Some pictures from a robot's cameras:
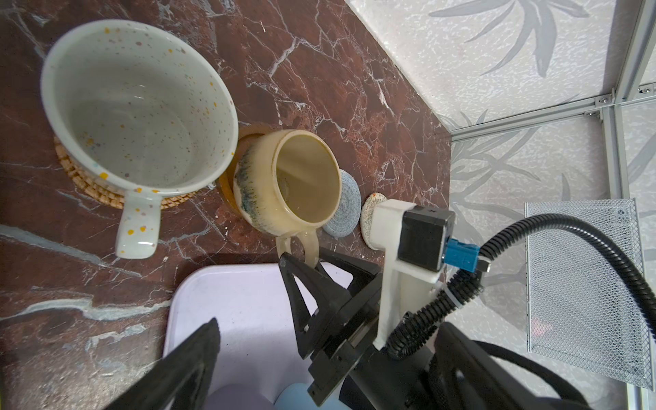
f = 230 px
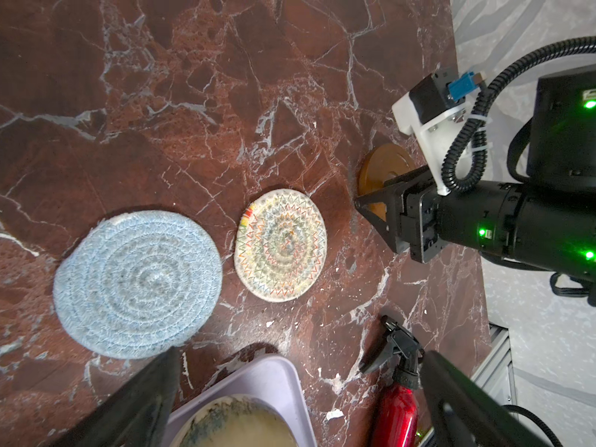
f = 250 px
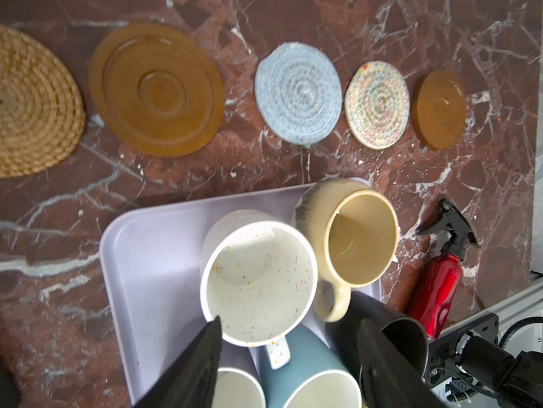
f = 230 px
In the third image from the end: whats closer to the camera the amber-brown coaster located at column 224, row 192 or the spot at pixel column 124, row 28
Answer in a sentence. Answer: The spot at pixel column 124, row 28 is closer.
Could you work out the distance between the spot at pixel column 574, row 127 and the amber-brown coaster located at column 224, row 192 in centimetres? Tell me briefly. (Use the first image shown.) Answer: Somewhere around 91.9 centimetres.
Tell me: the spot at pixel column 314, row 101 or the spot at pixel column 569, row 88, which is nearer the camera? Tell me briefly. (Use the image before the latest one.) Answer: Should be the spot at pixel column 569, row 88.
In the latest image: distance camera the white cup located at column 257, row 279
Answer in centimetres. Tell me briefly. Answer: Somewhere near 26.3 centimetres.
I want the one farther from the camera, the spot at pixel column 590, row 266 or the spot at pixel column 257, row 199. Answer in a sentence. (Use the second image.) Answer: I think the spot at pixel column 257, row 199.
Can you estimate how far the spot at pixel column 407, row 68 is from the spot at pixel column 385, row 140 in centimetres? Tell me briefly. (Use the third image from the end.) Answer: Close to 24.3 centimetres.
